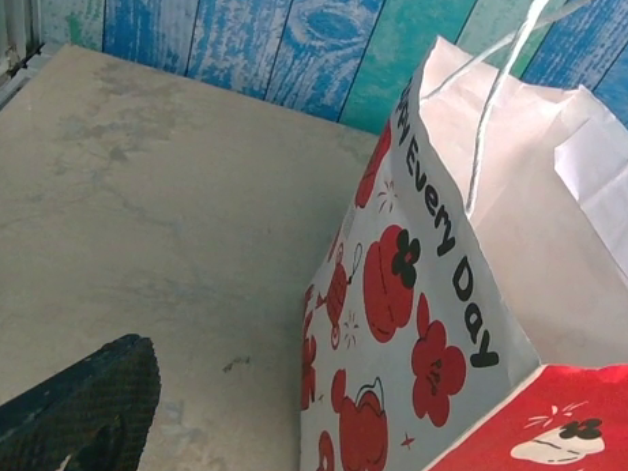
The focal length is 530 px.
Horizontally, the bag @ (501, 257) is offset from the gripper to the right.
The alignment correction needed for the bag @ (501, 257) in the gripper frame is 0.077 m right and 0.158 m down.
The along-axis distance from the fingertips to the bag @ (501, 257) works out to 0.251 m.
